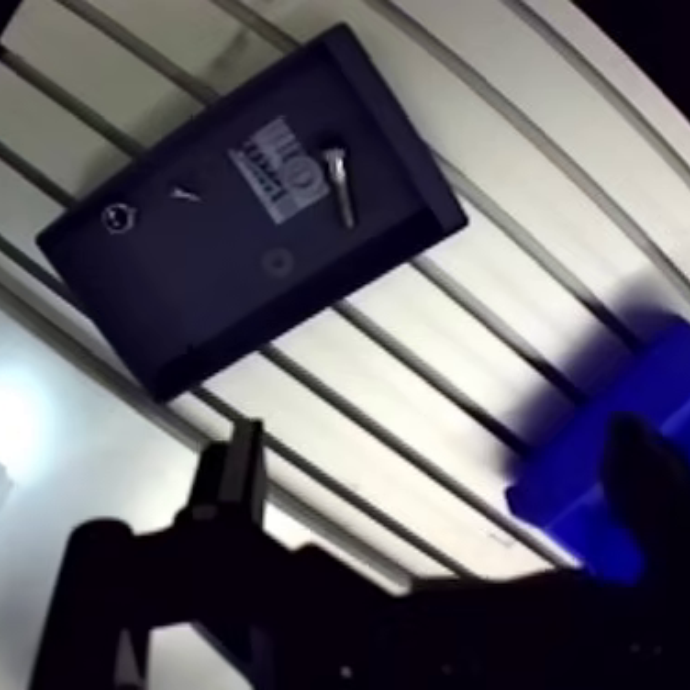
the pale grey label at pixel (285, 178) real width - 3.7 cm.
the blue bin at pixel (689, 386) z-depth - 35.2 cm.
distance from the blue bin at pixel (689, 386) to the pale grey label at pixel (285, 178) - 25.3 cm.
